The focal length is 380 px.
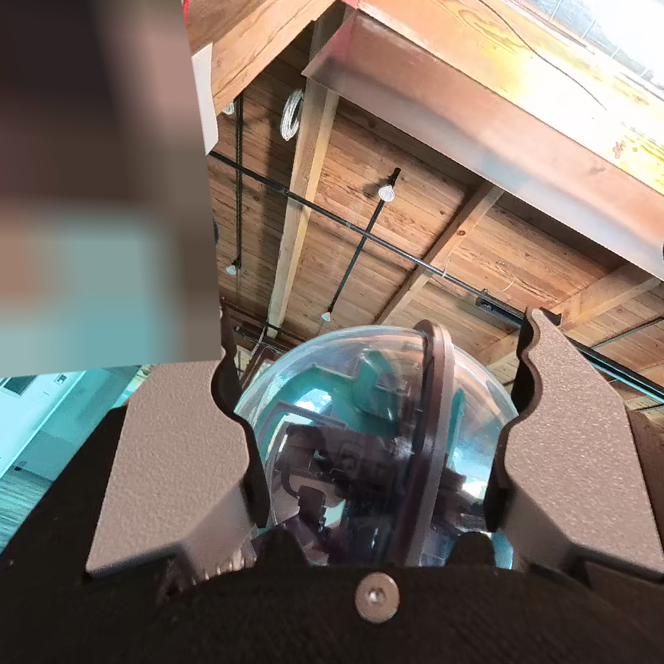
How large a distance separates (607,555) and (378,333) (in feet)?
0.376

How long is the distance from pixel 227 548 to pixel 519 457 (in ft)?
0.187

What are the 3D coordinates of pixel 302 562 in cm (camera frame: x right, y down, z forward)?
(-0.4, 3.4, 5.6)

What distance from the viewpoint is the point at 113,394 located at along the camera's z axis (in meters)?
5.390

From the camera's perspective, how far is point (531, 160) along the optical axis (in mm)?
1484

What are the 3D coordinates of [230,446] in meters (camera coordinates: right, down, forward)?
(-0.019, 0.023, 0.078)

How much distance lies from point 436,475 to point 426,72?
1.853m

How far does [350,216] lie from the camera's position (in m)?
3.428

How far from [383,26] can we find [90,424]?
5.409 m

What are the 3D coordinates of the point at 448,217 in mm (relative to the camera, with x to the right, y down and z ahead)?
(964, -922, 2966)

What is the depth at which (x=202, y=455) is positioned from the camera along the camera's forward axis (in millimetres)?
77

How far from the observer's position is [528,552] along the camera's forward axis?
0.064 meters

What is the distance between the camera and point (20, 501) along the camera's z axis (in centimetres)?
486.3

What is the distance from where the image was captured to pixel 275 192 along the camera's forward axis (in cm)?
359.0

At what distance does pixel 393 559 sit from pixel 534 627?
0.240ft

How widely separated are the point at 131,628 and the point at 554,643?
2.05 inches

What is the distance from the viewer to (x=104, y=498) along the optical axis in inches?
2.78

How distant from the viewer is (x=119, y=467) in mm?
76
